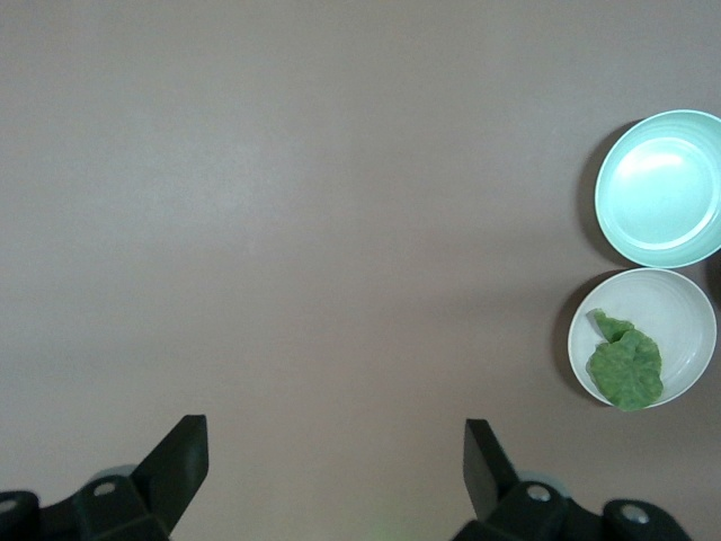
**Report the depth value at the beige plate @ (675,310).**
roughly 595 millimetres

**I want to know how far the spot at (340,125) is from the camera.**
roughly 564 millimetres

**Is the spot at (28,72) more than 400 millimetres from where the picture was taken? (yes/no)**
yes

